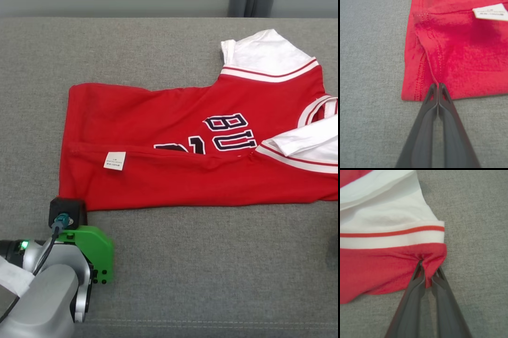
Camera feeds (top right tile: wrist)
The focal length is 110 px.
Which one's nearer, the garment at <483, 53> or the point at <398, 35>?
the garment at <483, 53>
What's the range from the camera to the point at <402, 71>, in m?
0.124m
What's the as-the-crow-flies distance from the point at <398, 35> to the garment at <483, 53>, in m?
0.106m
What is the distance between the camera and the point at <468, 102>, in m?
0.098m
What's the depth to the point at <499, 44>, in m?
0.104m
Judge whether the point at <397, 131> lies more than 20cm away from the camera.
no
